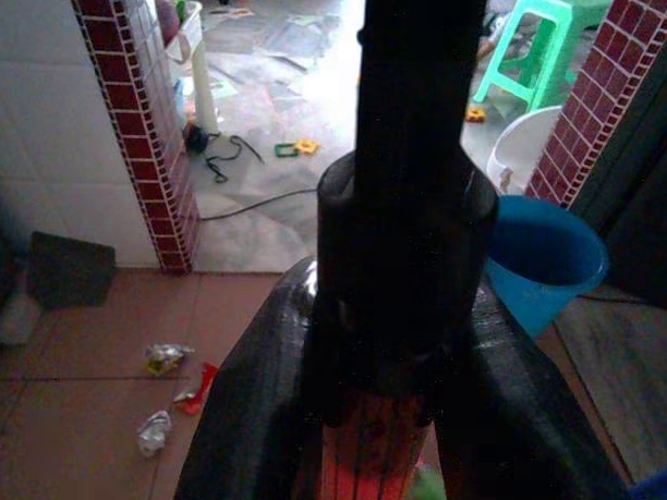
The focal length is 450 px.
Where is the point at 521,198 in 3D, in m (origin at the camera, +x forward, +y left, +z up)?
(0.907, -0.385, 0.105)

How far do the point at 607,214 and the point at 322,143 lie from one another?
2.781ft

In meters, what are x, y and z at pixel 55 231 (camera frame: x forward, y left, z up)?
(0.959, 0.593, 0.039)

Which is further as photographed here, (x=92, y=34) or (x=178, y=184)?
(x=178, y=184)

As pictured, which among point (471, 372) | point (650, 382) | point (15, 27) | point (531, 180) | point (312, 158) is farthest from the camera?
point (312, 158)

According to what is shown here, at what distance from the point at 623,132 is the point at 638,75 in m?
0.11

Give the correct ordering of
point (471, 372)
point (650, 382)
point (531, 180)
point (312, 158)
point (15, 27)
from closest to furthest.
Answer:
point (471, 372), point (15, 27), point (650, 382), point (531, 180), point (312, 158)

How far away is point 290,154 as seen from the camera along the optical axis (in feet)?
4.60

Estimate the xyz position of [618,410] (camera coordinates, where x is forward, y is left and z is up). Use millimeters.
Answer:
(836, -544, -306)

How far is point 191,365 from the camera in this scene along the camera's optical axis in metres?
0.87

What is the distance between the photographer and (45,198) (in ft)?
2.93

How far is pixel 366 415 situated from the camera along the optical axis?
2.95 inches

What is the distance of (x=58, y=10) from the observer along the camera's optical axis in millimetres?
638

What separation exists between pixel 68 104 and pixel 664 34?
996 mm

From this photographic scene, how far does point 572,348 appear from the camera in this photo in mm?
930

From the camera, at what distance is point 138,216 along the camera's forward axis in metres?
0.93

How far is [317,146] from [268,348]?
1.42m

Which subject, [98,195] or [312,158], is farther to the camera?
[312,158]

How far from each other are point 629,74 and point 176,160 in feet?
2.87

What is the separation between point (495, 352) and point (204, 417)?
0.135 feet

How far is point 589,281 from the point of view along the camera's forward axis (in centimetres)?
76.9

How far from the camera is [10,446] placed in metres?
0.77
